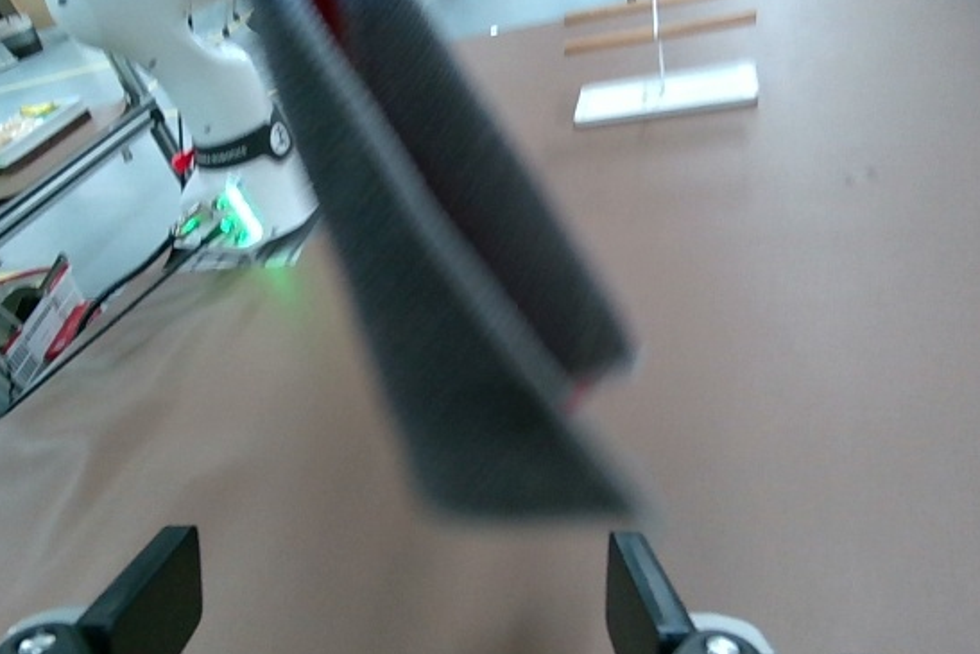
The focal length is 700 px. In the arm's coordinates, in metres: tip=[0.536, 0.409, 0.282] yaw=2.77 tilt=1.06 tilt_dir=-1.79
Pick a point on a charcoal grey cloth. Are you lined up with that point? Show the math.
Charcoal grey cloth: at (484, 316)
Spot straight below the gripper: below the image
Gap right in the image ≈ 0.023 m
Gap up in the image ≈ 0.076 m
Image right, in the arm's axes = (cos(yaw), sin(yaw)) = (cos(2.77), sin(2.77)) = (-0.932, 0.363)
Image up, in the arm's axes = (-sin(yaw), cos(yaw)) = (-0.363, -0.932)
Move = gap right · image right + gap up · image up = 0.023 · (-0.932, 0.363) + 0.076 · (-0.363, -0.932) = (-0.049, -0.062) m
Target = tip + move = (0.536, 0.409) + (-0.049, -0.062) = (0.487, 0.347) m
Length of the move = √((-0.049)² + (-0.062)²) = 0.079 m
Lined up (within 0.02 m)? 0.079 ≥ 0.02, so no
